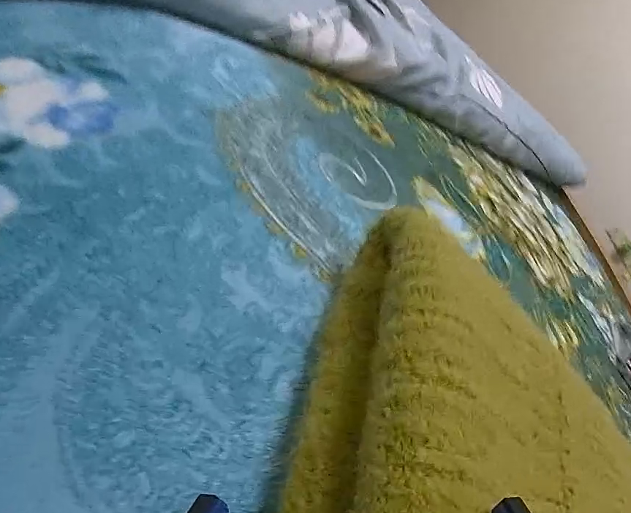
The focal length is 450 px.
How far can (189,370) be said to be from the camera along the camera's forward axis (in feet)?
0.48

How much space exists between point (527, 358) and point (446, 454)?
3.48 inches

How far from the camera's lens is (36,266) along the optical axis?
0.440ft

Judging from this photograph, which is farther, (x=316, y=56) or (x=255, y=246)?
(x=316, y=56)

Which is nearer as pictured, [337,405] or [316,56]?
[337,405]

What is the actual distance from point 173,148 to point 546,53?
2367 mm

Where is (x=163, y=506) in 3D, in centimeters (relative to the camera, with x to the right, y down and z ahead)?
(-4.6, 6.9, 11.0)

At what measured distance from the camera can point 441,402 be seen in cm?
12.3

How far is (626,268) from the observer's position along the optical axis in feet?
5.53

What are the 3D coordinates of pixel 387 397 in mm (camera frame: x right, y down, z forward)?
(21, 40, 123)

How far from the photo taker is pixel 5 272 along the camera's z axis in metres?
0.13

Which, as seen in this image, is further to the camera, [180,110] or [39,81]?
[180,110]

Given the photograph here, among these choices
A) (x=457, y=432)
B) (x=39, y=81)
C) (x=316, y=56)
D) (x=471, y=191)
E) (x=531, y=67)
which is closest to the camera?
(x=457, y=432)

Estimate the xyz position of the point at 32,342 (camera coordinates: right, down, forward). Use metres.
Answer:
(-0.088, 0.020, 0.118)

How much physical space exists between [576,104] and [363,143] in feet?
6.73

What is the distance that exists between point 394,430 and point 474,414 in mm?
32

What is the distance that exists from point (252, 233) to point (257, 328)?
50mm

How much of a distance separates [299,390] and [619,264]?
6.759ft

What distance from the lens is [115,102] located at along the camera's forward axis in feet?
0.68

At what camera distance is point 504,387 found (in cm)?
14.9

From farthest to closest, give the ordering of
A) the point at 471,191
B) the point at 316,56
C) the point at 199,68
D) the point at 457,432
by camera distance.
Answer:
the point at 471,191 → the point at 316,56 → the point at 199,68 → the point at 457,432

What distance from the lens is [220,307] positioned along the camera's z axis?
0.17 meters

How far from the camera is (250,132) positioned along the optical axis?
25.8 cm
